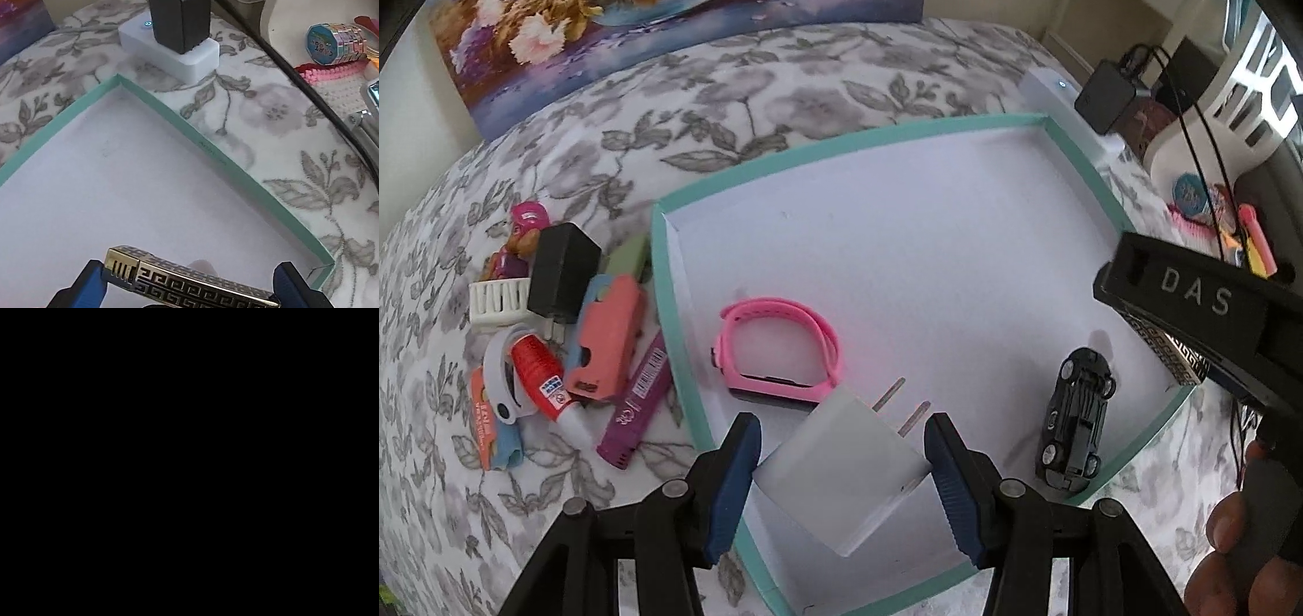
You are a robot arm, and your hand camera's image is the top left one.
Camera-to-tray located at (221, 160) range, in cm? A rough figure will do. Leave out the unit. 18
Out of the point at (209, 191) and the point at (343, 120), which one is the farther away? point at (343, 120)
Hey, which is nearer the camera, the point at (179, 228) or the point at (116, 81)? point at (179, 228)
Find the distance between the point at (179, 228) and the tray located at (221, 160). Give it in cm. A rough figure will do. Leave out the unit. 6
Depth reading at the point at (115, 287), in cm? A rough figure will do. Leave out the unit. 16
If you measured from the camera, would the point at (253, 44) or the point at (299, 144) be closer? point at (299, 144)
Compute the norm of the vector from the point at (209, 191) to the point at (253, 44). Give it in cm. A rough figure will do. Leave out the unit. 20
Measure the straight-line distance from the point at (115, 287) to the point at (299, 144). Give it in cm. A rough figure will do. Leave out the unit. 19
